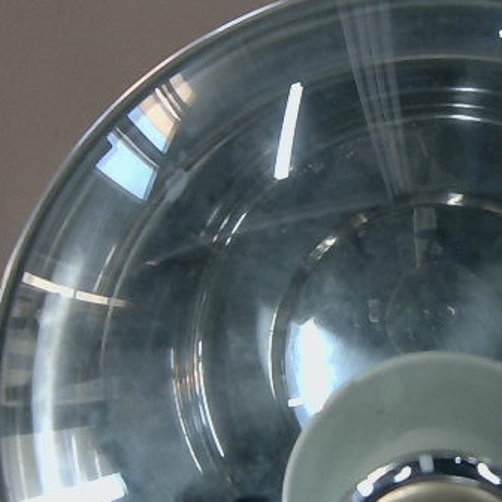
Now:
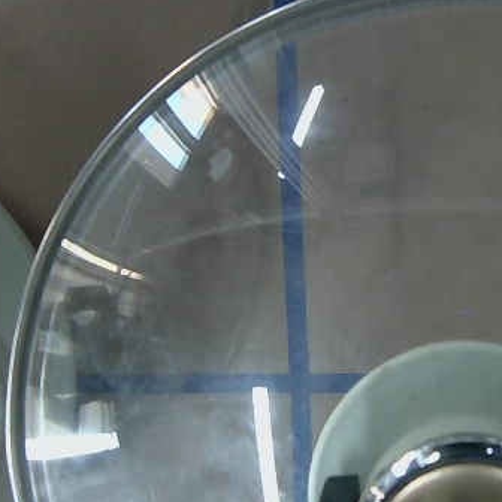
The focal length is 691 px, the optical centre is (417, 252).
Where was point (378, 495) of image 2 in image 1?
moved
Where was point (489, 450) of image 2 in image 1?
moved
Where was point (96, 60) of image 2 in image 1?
out of view
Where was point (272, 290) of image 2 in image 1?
out of view
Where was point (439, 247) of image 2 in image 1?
out of view
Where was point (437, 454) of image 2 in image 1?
moved
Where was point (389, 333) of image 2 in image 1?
out of view
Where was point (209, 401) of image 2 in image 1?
out of view
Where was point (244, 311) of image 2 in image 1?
out of view
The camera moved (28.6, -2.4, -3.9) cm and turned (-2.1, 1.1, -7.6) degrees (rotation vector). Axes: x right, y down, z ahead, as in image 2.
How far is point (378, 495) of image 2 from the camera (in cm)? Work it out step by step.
Match in image 1: it moved, so can't triangulate
Depth by eye ≈ 13.6 cm
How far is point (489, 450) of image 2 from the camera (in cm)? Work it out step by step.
Match in image 1: it moved, so can't triangulate
Depth by eye ≈ 13.7 cm
